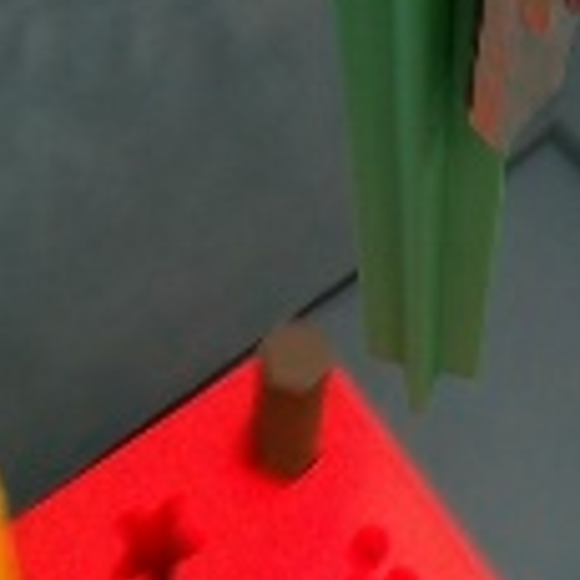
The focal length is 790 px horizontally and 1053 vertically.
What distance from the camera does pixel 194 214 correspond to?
0.461m

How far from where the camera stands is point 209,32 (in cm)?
46.4

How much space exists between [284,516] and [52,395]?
0.131 m

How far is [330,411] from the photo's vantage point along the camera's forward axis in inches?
16.15

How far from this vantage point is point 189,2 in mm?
458

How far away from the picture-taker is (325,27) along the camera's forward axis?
509 millimetres

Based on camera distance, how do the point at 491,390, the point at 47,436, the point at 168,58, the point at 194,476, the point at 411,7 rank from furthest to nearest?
the point at 491,390, the point at 168,58, the point at 47,436, the point at 194,476, the point at 411,7

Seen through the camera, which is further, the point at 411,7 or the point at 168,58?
the point at 168,58

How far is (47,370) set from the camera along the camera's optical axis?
41.9 cm

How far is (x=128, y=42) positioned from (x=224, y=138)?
0.069 metres

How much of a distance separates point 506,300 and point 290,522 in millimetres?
230

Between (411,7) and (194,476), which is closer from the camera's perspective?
(411,7)

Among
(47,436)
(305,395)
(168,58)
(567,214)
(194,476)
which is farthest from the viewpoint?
(567,214)

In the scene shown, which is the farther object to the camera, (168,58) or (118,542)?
(168,58)

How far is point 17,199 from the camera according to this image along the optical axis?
1.341ft

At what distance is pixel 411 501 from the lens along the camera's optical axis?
38.5 cm

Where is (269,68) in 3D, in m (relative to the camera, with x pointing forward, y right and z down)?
(0.487, -0.012, -0.103)

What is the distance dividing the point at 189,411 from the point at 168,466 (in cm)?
2.6

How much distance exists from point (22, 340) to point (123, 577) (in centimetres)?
10.7

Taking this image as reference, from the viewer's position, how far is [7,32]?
40.5cm

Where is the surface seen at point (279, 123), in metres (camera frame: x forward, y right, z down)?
(0.491, -0.006, -0.078)

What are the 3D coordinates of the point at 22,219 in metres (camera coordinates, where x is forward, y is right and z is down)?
(0.410, -0.133, -0.027)

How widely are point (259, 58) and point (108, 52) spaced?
0.095 meters
